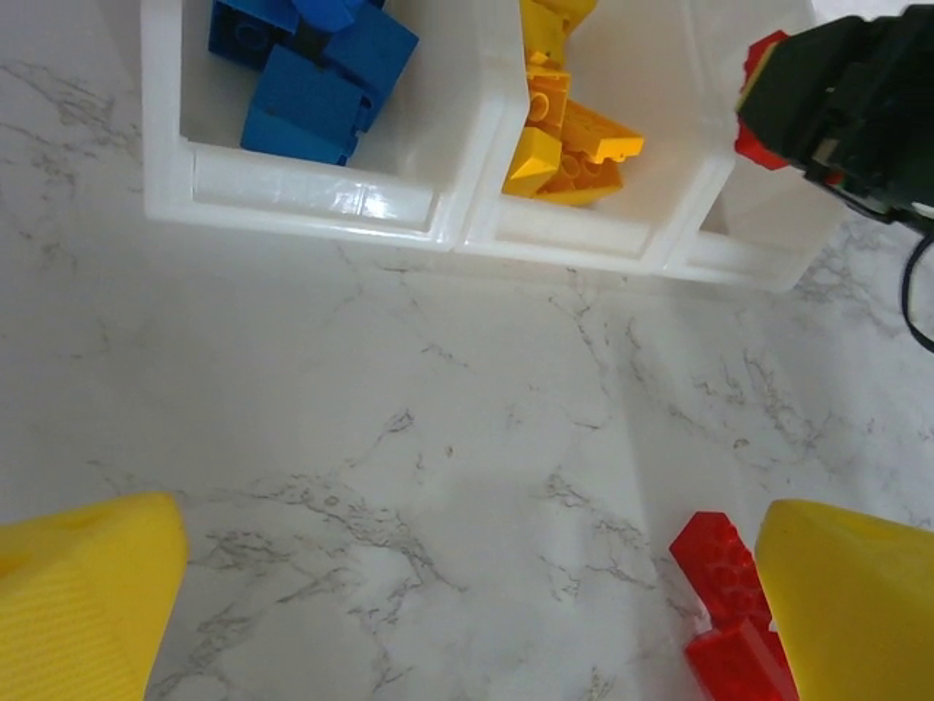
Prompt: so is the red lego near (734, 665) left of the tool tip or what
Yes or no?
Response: no

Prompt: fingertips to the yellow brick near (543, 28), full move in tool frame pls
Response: 0.036 metres right, 0.072 metres up, 0.276 metres forward

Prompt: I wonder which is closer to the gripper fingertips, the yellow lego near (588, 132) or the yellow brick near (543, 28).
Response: the yellow lego

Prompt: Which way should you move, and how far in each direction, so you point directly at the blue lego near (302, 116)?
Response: 0.069 metres left, 0.041 metres up

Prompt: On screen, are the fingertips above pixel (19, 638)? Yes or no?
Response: yes

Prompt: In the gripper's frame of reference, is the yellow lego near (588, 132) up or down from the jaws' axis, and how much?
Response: 0.026 metres up

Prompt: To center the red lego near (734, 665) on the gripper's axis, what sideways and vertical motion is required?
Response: 0.128 metres right, 0.197 metres down

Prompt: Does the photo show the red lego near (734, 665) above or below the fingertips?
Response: below

